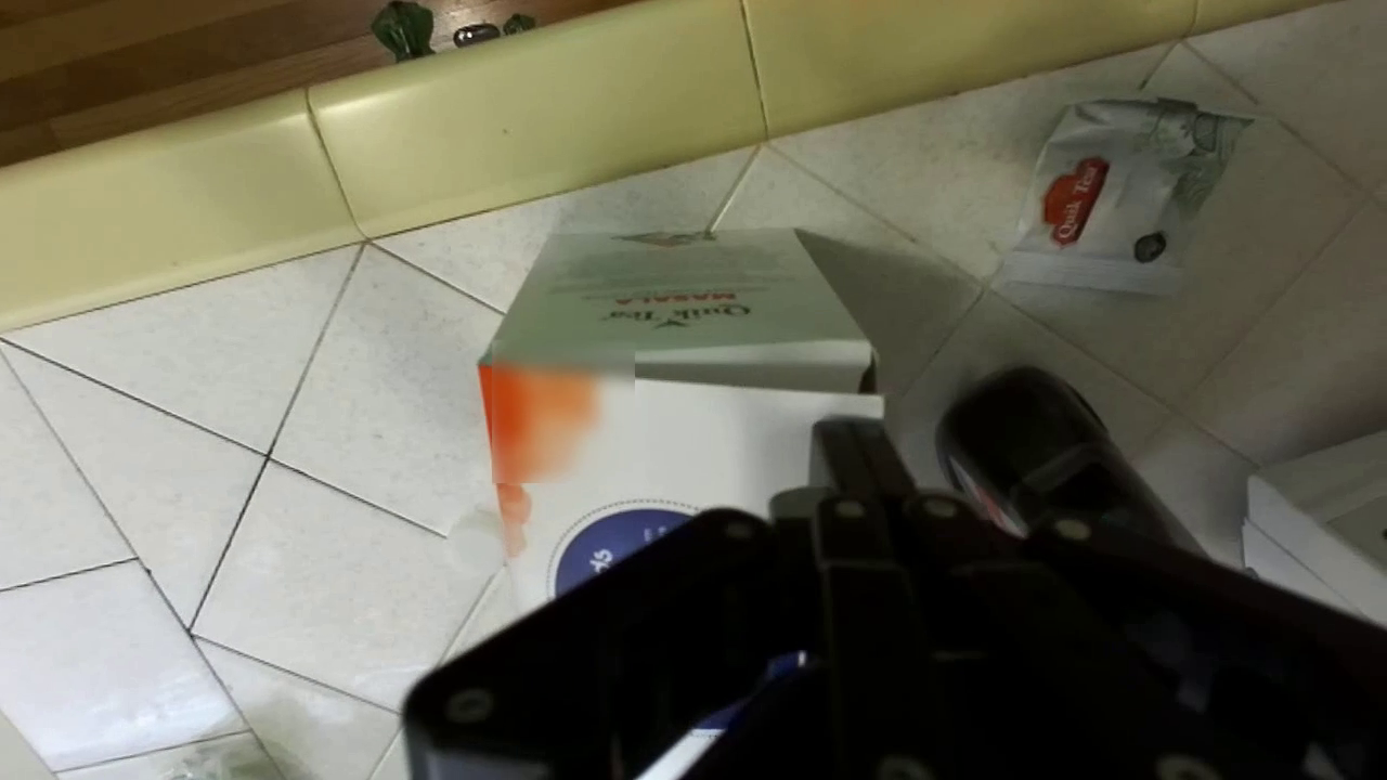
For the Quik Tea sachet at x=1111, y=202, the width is seven centimetres.
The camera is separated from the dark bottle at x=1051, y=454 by twenty-seven centimetres.
